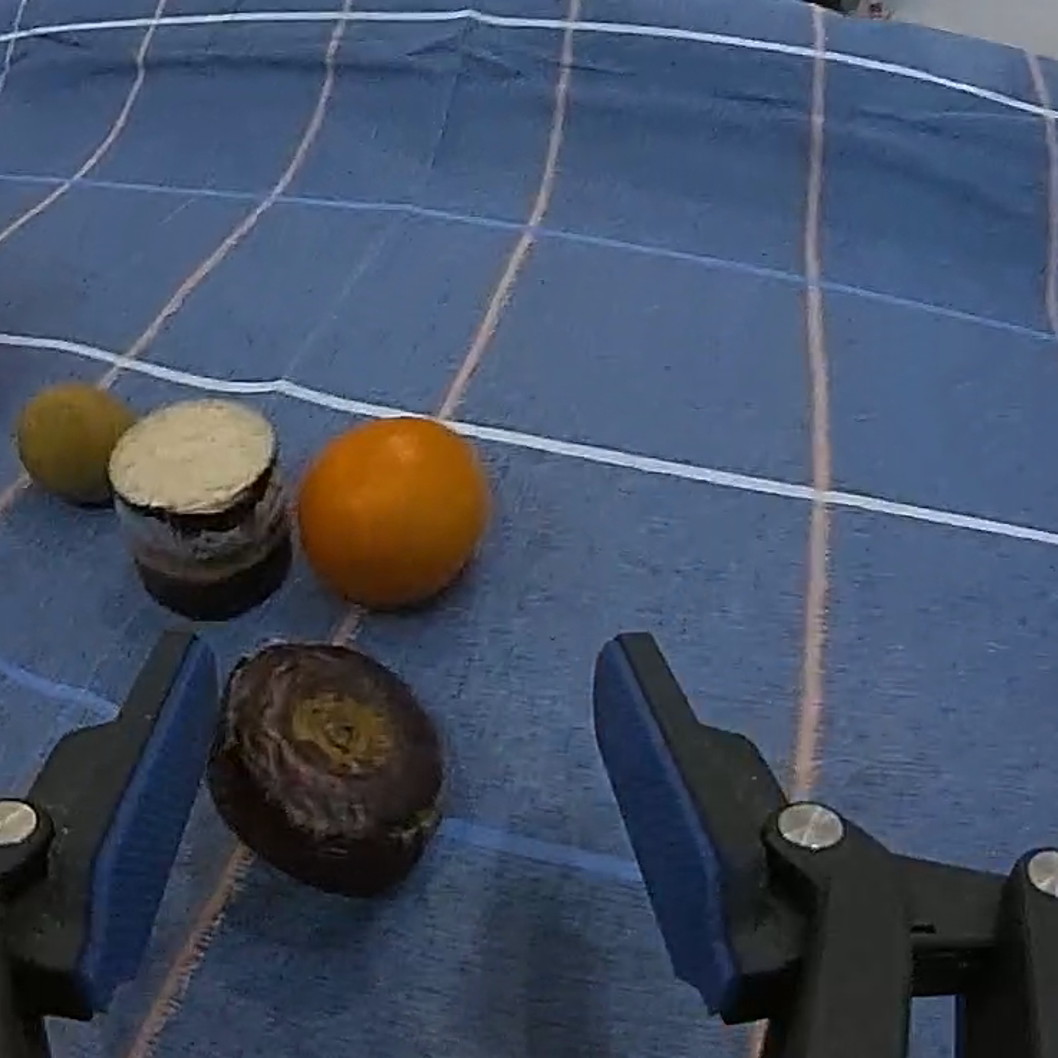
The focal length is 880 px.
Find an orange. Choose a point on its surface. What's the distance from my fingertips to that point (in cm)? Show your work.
Where the fingertips would meet: pixel (406, 664), depth ~ 12.9 cm
Orange: pixel (389, 511), depth ~ 15.6 cm
Ahead = object depth - fingertip depth = 15.6 - 12.9 = 2.7 cm
Right of the fingertips ~ -0.3 cm
Down from the fingertips ~ -2.1 cm
Distance = sqrt(ahead**2 + right**2 + down**2) = sqrt(2.7**2 + (-0.3)**2 + (-2.1)**2) = 3.4 cm
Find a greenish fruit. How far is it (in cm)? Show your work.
Pixel: (73, 439)
Opposite edges: (53, 496), (87, 381)
Size in pixels = sqrt((87 - 53)**2 + (496 - 381)**2) = 120 px
True size ~ 2.7 cm
Distance = focal length * true size / size in pixels = 880 * 2.7 / 120 = 19.8 cm
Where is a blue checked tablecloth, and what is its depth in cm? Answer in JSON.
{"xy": [676, 240], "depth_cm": 25.9}
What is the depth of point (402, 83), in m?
0.30
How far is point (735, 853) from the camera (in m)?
0.07
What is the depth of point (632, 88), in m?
0.28
